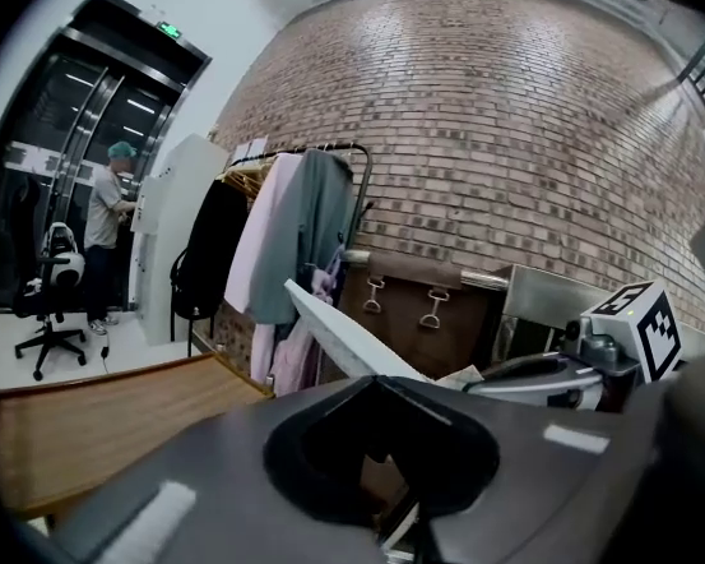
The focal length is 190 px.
Verify: the brown leather bag at x=413, y=314 has smaller depth from the camera than the point at x=241, y=172.
Yes.
Please compute the straight-line distance between the brown leather bag at x=413, y=314 and the point at x=232, y=139.
Roughly 235.1 cm.
How far do you reckon the point at x=478, y=309 is from the point at x=437, y=248?
Roughly 55.2 cm.
Tell me the distance from the viewpoint to the point at x=400, y=138.
Roughly 84.0 cm.
Which has the lower depth value, the point at x=437, y=248 or the point at x=232, y=139?
The point at x=437, y=248.
